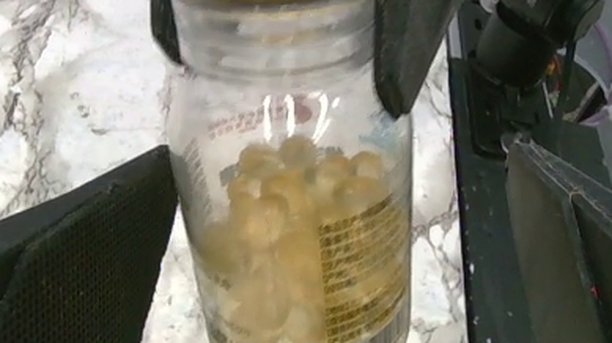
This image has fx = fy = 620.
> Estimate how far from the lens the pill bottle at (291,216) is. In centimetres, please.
11.3
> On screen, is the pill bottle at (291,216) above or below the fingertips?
below
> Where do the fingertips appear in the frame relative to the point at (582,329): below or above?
above
